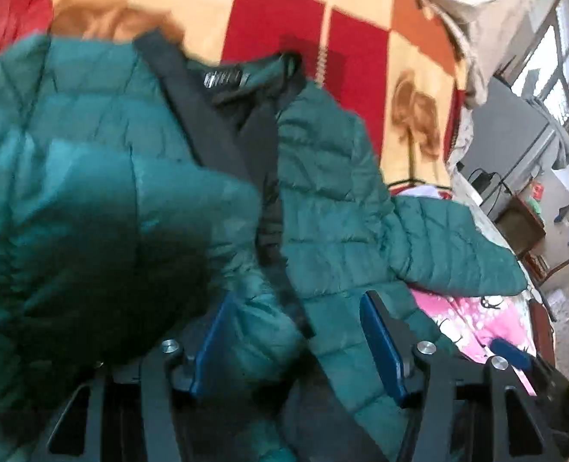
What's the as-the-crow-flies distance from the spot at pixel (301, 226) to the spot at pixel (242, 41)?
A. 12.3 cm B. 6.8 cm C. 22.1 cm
C

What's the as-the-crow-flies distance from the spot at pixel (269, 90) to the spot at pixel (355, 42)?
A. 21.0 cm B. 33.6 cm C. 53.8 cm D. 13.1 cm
A

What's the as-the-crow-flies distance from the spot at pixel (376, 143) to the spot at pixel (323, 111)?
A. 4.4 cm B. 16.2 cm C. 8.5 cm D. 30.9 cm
B

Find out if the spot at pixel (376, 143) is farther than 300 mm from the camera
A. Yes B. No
A

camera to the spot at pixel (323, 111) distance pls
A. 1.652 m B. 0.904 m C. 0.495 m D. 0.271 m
D

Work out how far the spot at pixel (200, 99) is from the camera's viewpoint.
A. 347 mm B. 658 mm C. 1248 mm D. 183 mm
D

